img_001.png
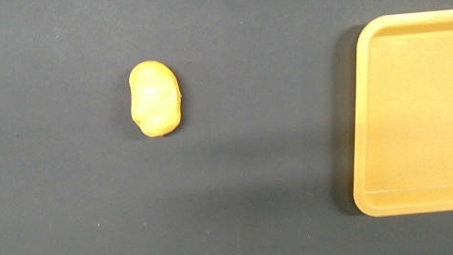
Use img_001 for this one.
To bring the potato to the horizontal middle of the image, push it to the right.
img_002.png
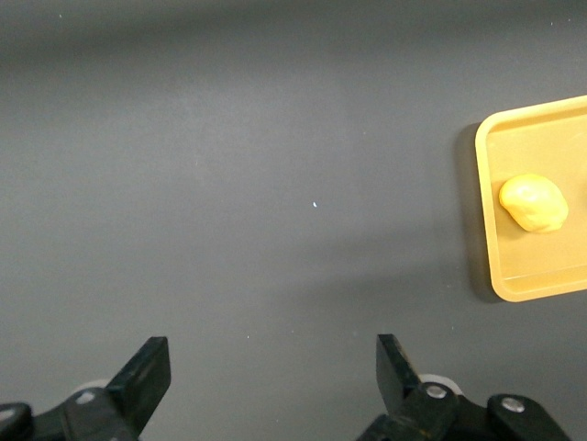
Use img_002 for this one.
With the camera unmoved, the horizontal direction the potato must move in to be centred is left.
